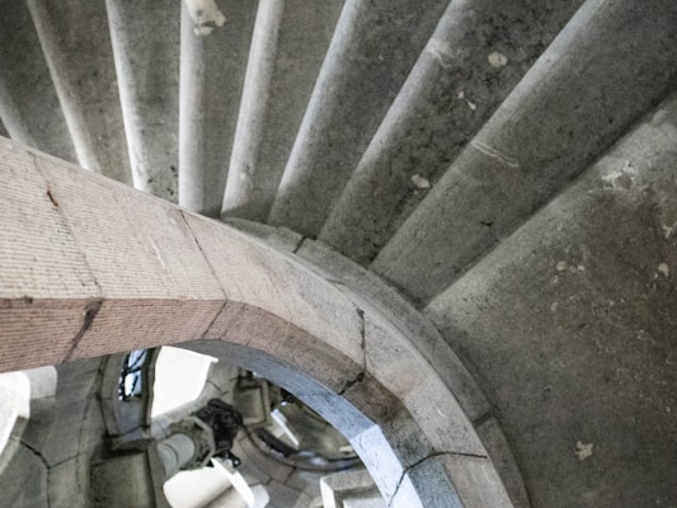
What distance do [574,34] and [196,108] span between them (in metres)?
1.79

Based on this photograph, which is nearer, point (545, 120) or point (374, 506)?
point (545, 120)

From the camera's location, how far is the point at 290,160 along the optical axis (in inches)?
114

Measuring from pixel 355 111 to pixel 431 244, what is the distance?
70cm

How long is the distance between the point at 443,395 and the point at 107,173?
7.93 ft

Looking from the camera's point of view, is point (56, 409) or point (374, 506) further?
point (56, 409)

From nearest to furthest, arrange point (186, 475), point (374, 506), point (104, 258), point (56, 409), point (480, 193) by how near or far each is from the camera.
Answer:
point (104, 258)
point (480, 193)
point (374, 506)
point (56, 409)
point (186, 475)

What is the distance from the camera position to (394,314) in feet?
8.66

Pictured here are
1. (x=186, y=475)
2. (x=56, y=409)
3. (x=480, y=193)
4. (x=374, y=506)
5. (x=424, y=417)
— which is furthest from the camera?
(x=186, y=475)

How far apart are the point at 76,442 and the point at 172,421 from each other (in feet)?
7.87

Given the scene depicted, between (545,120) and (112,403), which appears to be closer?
(545,120)

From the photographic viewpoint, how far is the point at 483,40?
260cm

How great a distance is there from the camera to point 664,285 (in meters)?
2.43

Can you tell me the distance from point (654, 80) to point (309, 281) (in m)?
1.55

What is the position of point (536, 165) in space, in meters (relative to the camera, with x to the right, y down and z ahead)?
(0.81, -0.36, 2.56)

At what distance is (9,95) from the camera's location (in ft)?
11.8

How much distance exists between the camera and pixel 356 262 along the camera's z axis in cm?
280

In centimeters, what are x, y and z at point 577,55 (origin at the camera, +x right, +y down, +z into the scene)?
(93, -78, 247)

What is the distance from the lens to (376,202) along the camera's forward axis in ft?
9.11

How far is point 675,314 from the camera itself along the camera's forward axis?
7.95ft

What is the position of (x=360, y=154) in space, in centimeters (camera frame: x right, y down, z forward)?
(9, -46, 281)

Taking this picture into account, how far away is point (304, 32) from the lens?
293cm

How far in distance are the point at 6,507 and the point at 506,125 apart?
3716mm
